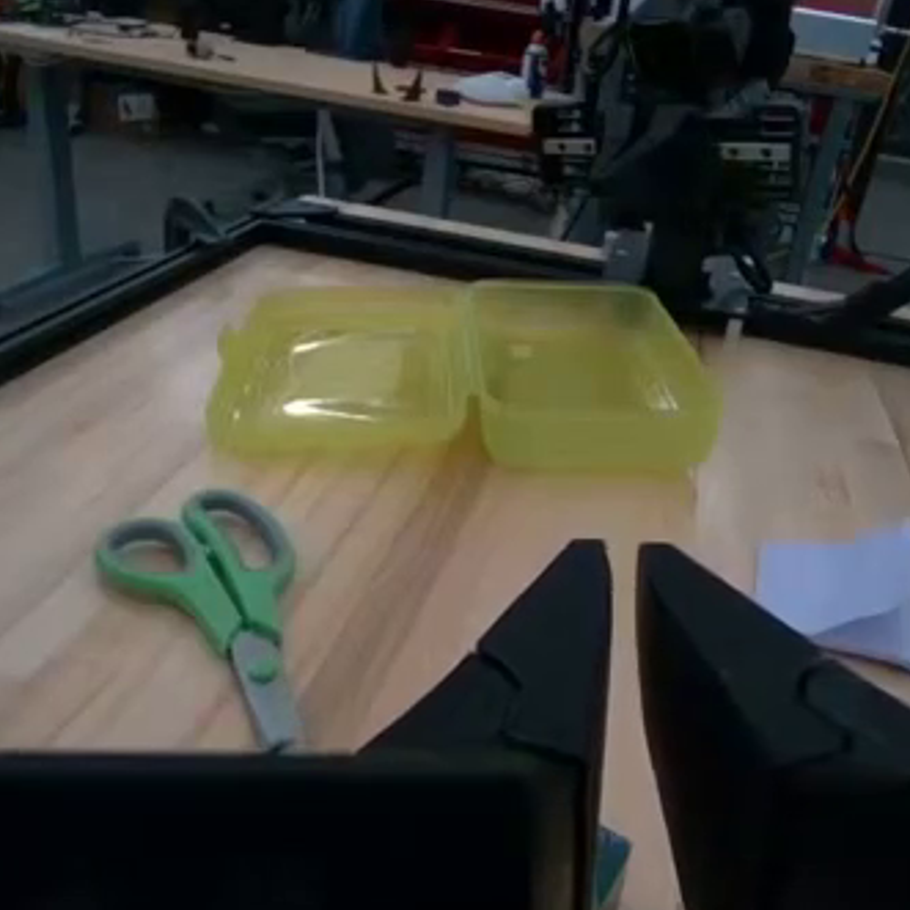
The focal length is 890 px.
Input: From the camera, how far is the green-handled scissors?
A) 37.1 centimetres
B) 125.3 centimetres
C) 68.2 centimetres
D) 230.2 centimetres
Output: A) 37.1 centimetres
Input: How far sideways must you move the gripper to be aligned with the green-handled scissors?
A) left: 14.8 centimetres
B) right: 14.8 centimetres
Output: A) left: 14.8 centimetres
